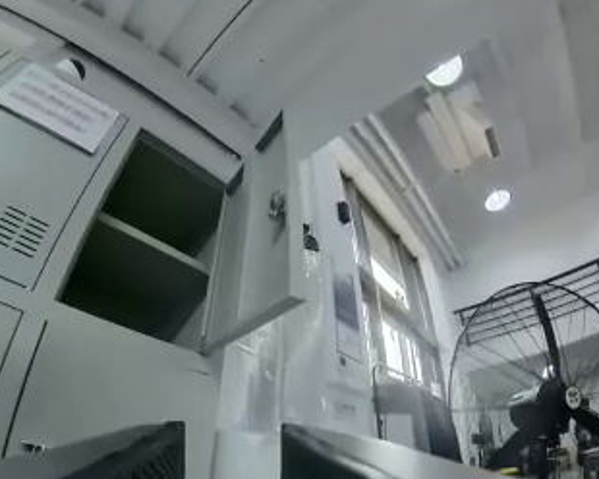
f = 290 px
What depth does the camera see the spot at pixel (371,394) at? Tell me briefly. Somewhere near 1.74 m.
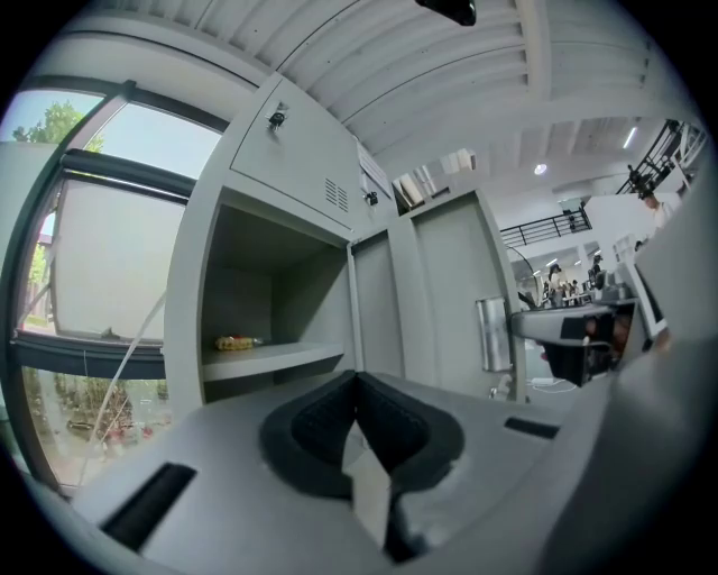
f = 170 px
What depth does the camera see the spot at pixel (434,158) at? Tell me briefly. Somewhere near 1.31 m.
